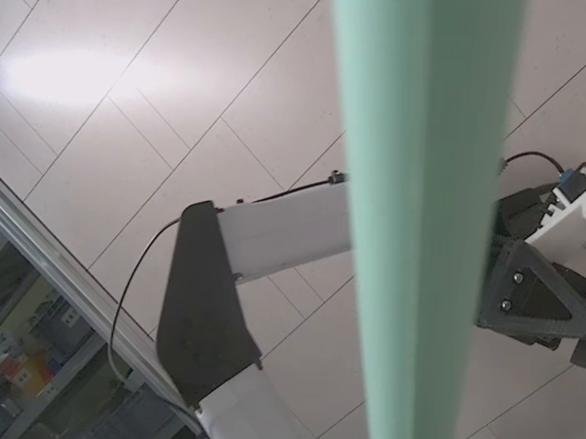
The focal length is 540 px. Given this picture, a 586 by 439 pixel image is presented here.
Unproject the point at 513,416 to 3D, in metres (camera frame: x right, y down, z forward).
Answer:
(0.292, 0.245, 0.672)

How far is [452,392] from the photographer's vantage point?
0.05 m

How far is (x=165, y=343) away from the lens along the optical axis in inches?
16.97

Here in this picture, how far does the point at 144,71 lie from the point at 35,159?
21.7cm

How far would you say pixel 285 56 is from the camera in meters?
0.66

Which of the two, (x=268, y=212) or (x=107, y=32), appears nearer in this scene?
(x=268, y=212)

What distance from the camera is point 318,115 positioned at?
0.67 meters

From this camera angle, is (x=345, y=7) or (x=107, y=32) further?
(x=107, y=32)

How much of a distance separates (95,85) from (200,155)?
161 mm

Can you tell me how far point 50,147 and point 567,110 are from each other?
0.69 m

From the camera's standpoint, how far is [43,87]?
80.2cm

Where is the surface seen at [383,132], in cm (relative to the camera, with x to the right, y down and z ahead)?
(0.7, -0.6, 3.9)

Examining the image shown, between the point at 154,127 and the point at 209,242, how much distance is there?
1.146 ft

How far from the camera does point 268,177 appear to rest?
28.10 inches

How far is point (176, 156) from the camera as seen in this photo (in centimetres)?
75.5

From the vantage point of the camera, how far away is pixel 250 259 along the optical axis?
0.47 m

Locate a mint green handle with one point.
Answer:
(424, 118)

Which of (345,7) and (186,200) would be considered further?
(186,200)
